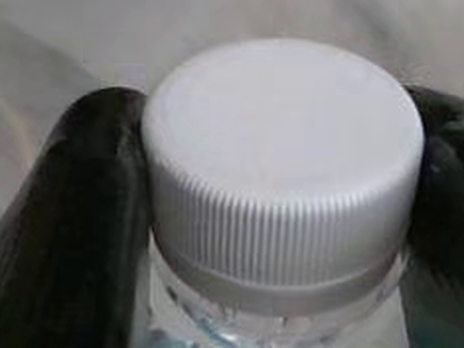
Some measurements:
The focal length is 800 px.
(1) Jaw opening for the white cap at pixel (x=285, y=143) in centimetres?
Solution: Approximately 2.5 centimetres.
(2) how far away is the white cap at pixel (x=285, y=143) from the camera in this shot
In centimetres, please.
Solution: Estimated at 7.9 centimetres.
